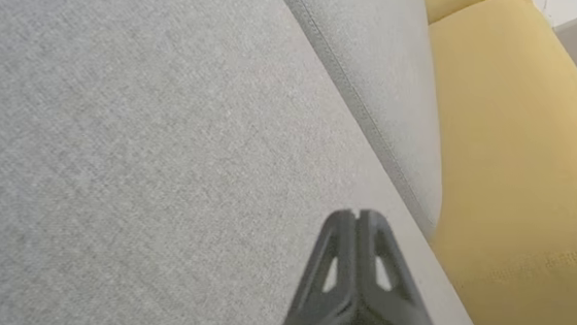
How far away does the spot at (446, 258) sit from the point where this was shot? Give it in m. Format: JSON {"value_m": 0.816}
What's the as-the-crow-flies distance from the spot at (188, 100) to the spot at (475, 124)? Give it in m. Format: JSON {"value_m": 0.932}
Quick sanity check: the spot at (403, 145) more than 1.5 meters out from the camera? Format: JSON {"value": false}
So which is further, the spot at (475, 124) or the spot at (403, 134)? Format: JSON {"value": "spot at (475, 124)"}
